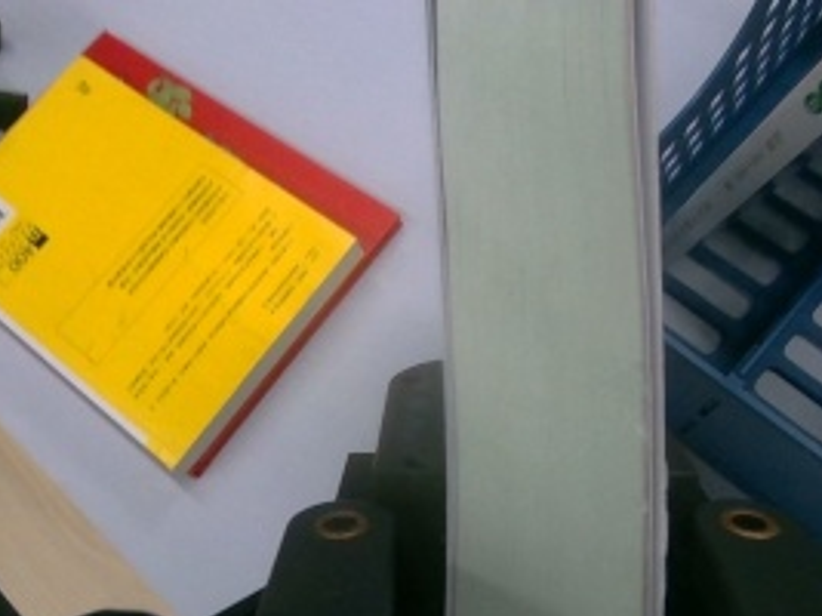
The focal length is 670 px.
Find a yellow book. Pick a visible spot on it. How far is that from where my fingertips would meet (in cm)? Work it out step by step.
Where the fingertips would meet: at (495, 409), depth ≈ 11.2 cm
Yellow book: at (155, 266), depth ≈ 35.1 cm
Ahead = object depth − fingertip depth = 35.1 − 11.2 = 23.9 cm
Right of the fingertips ≈ -16.0 cm
Down from the fingertips ≈ -6.1 cm
Straight-line distance = √(ahead² + right² + down²) = √(23.9² + (-16.0)² + (-6.1)²) = 29.4 cm
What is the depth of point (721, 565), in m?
0.07
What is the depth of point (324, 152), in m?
0.39
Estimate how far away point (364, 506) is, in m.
0.07
